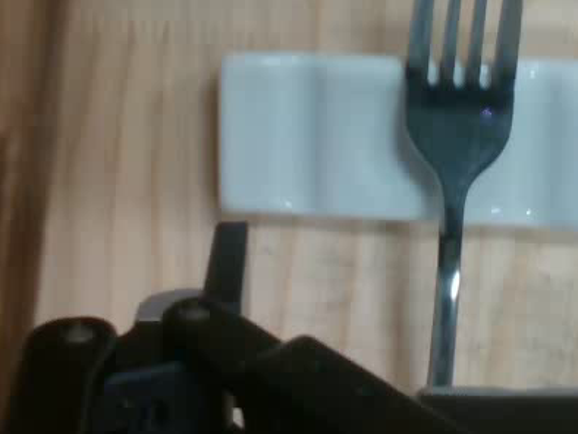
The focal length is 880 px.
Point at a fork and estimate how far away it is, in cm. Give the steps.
Position in the image: (456, 120)
Endpoints: (410, 136), (503, 145)
Size in the image = √((503 − 410)² + (145 − 136)²) = 93 px
Actual size ≈ 2.4 cm
Depth = focal length × actual size / size in the image = 880 × 2.4 / 93 = 22.7 cm
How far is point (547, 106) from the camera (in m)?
0.237
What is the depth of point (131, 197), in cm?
26.0
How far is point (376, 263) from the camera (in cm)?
25.2
